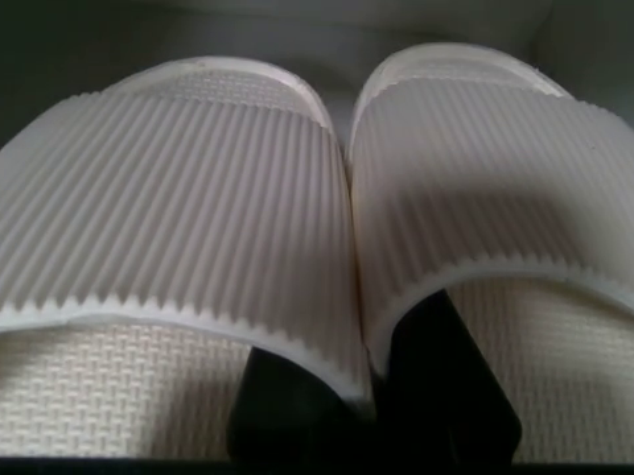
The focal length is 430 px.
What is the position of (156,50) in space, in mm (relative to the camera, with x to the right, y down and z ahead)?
(-94, -110, 252)

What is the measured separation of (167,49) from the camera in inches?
10.00

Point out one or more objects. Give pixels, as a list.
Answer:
- ribbed straps [334, 238]

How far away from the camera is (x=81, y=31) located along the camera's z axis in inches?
9.40

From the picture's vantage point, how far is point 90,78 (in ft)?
0.76

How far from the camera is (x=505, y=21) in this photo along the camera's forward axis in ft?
0.82

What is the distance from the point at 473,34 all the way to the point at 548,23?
4.1 cm

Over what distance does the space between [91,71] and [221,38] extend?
7.6 centimetres

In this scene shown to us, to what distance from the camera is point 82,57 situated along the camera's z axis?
23.4 cm

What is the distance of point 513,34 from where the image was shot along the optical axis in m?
0.25

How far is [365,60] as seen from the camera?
0.26 meters

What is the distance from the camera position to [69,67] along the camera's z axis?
228 millimetres

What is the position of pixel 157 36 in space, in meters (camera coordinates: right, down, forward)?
(-0.095, -0.120, 0.255)
